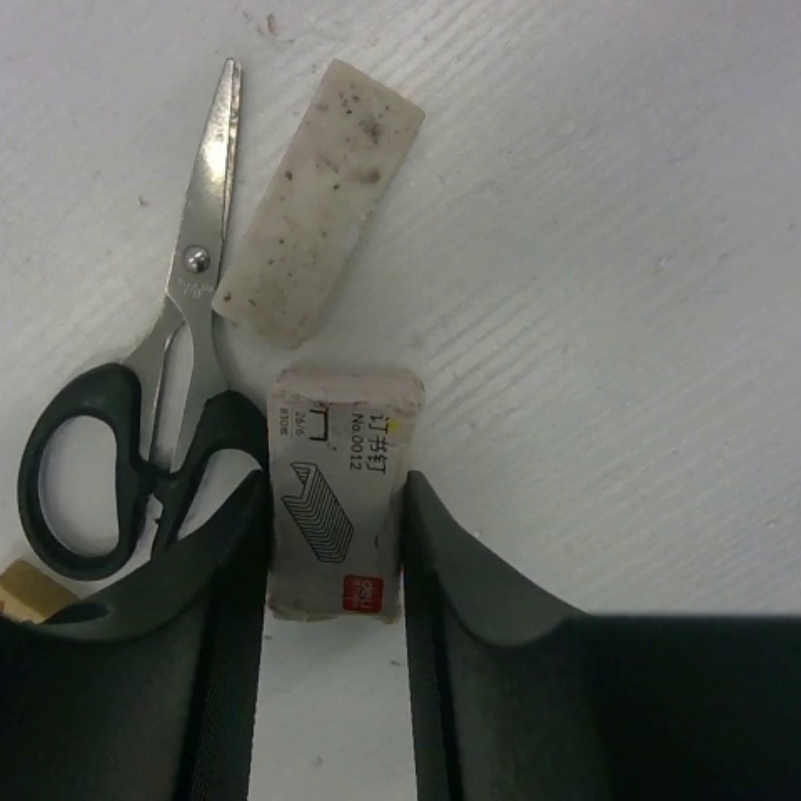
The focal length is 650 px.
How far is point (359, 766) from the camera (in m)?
0.174
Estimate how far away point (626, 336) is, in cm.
14.3
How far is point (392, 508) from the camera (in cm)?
13.2
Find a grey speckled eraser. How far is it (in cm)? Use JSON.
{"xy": [349, 146], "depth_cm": 12.6}
